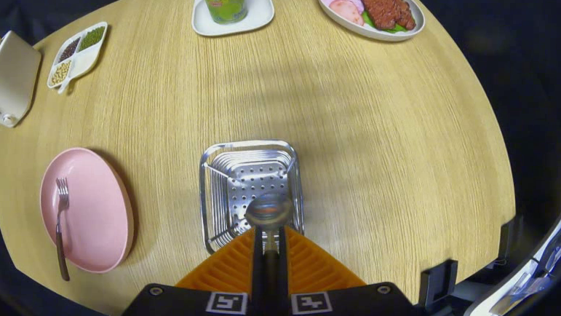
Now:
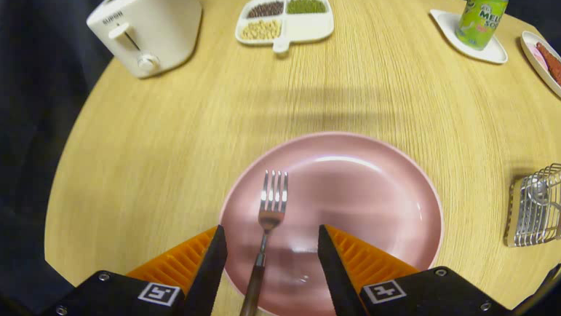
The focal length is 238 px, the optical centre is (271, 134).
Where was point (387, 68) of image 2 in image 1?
[125, 80]
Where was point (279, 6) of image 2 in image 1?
[76, 44]
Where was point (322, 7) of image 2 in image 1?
[100, 35]
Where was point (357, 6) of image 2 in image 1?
[133, 19]
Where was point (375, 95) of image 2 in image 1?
[110, 108]
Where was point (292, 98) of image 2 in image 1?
[69, 125]
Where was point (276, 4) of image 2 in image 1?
[76, 41]
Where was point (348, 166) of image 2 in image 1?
[88, 168]
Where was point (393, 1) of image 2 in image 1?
[169, 0]
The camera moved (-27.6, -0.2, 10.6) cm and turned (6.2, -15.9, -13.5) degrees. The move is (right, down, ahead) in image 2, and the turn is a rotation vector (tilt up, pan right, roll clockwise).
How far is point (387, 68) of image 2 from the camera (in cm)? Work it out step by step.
Same point in image 1: (125, 80)
Lens distortion: too large to triangulate
Estimated depth ≈ 29.0 cm
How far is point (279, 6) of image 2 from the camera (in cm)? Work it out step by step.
Same point in image 1: (76, 44)
Lens distortion: too large to triangulate
Estimated depth ≈ 38.8 cm
